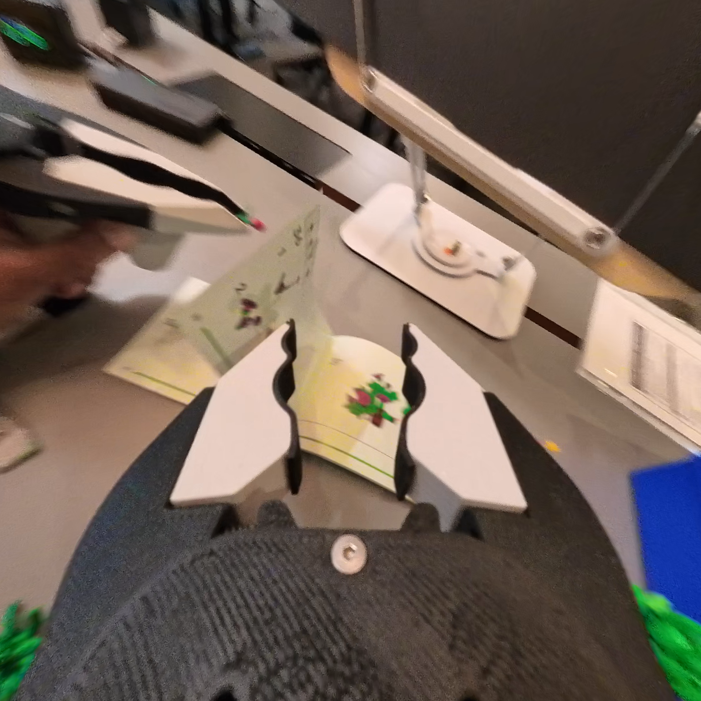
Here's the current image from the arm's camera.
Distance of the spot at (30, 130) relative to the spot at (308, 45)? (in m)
Approx. 3.179 m.
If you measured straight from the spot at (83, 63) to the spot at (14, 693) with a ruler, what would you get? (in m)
Approx. 0.594 m.
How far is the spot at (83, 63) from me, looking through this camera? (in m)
Approx. 0.368 m.
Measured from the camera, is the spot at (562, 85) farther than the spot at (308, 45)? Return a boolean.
False
